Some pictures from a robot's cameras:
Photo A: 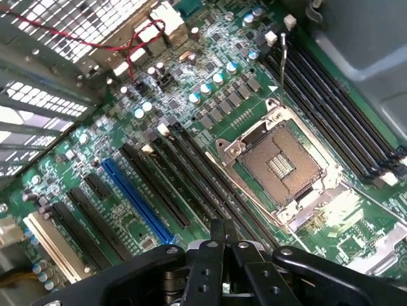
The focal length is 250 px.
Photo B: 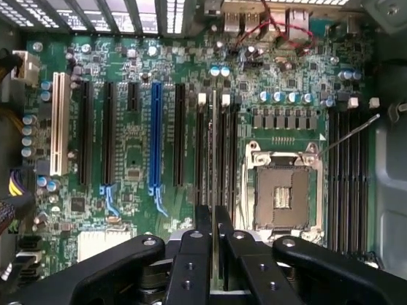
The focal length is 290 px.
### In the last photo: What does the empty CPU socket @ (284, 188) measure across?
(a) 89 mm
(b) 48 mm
b

